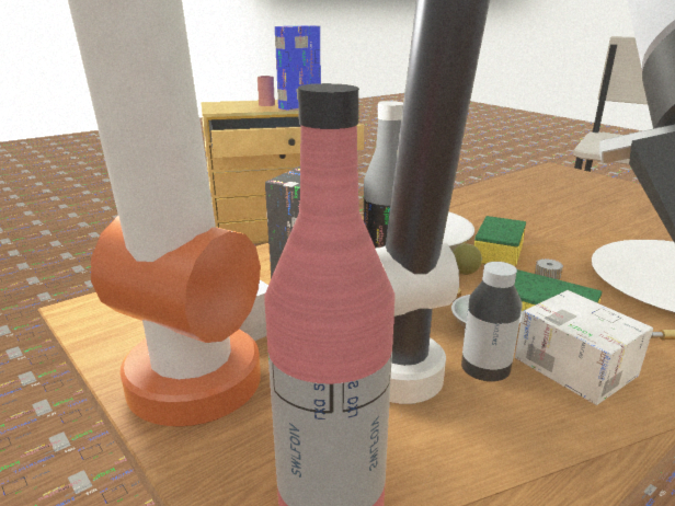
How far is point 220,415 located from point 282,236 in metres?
0.235

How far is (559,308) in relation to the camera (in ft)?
1.827

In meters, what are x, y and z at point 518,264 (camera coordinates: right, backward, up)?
(0.263, -0.789, -0.017)

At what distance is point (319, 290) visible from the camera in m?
0.286

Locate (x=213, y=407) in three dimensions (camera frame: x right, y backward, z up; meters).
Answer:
(-0.110, -0.484, -0.137)

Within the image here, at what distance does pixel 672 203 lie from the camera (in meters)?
0.211

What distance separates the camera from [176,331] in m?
0.466

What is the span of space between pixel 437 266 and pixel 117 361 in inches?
13.69

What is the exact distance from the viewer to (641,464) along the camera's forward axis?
440 millimetres

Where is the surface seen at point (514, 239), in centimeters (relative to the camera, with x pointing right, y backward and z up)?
(25.0, -77.0, 1.9)

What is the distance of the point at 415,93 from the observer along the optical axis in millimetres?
391

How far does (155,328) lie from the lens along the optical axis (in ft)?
1.562

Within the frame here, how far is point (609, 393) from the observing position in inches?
20.29

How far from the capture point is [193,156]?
42.7cm

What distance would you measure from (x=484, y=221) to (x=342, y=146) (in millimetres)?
602

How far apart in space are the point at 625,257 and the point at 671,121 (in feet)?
2.098
